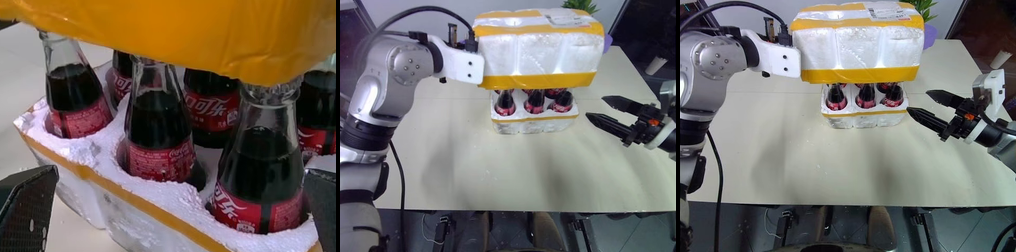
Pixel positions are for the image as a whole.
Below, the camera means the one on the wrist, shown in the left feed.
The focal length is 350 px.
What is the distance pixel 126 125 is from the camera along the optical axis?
25.2 cm

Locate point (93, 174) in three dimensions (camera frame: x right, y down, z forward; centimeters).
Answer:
(-5.5, 3.5, 25.1)

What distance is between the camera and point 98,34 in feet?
0.518

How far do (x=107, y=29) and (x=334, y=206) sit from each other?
0.111 metres

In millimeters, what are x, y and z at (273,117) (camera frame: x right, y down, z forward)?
(52, -4, 181)

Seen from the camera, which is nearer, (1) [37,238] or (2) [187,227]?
(1) [37,238]

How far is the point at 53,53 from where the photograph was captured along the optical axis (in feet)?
0.878

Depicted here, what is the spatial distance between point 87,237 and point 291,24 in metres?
0.275

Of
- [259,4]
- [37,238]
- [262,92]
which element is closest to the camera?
[37,238]

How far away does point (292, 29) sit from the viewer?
0.109 meters

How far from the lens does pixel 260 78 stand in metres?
0.120

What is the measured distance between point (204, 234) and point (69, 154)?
0.388 ft

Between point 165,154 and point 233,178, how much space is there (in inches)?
2.18

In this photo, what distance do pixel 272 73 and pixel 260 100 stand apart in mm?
60

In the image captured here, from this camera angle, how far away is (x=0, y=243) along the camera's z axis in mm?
60

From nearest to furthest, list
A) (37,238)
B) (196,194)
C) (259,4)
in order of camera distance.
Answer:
(37,238), (259,4), (196,194)

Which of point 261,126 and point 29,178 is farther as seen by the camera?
point 261,126

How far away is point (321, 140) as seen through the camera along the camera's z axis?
0.254 metres

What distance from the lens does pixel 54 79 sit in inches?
10.90

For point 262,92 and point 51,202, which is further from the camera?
point 262,92

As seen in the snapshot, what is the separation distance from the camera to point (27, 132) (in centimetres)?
28.8

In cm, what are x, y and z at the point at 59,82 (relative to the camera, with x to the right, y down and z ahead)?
(-8.7, -3.5, 27.6)

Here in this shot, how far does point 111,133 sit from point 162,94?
78 mm
